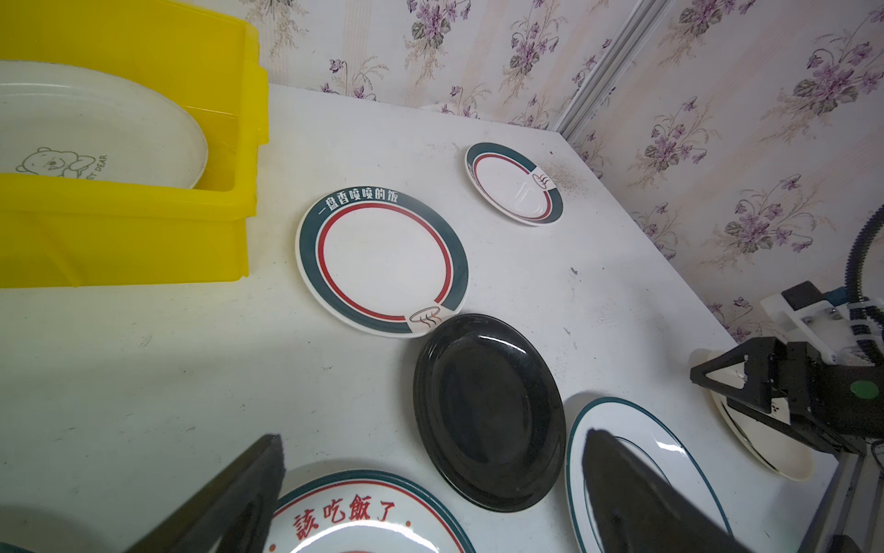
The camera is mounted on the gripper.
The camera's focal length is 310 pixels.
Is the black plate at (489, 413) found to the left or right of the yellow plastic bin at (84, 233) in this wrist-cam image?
right

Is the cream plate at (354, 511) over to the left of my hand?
Yep

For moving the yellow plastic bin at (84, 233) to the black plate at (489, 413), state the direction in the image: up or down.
down

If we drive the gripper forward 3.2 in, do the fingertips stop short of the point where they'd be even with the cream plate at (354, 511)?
Nope

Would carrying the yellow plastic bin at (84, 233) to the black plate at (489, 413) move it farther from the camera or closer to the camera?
farther

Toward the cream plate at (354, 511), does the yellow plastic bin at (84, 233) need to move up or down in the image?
down

